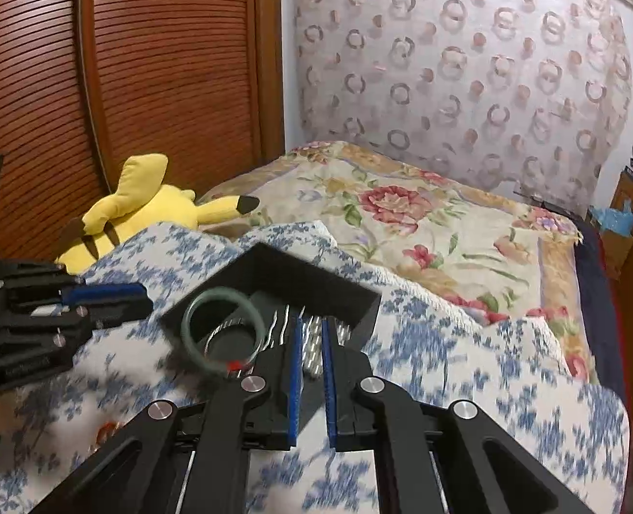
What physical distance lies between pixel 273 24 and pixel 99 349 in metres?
2.12

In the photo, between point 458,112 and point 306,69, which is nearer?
point 458,112

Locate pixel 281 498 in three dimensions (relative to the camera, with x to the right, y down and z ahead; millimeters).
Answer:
(-23, 164, 153)

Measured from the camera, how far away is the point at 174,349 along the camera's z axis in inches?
9.80

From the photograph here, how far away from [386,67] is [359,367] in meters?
2.03

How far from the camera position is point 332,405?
0.08 m

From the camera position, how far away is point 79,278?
6.00 inches

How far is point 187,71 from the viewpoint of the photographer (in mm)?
809

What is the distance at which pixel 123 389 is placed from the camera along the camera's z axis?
0.686ft

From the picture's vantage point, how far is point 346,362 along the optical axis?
9.4 centimetres

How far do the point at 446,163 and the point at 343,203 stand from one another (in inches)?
46.36

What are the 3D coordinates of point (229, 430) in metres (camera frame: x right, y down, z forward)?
(-0.021, 0.042, 0.062)

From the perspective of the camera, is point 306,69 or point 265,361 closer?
point 265,361

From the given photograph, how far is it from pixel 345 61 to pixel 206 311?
6.672 ft

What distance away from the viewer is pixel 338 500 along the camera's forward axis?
5.98 inches

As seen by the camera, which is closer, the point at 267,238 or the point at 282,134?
the point at 267,238

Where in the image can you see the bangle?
(222, 331)

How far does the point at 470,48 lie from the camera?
1.28m
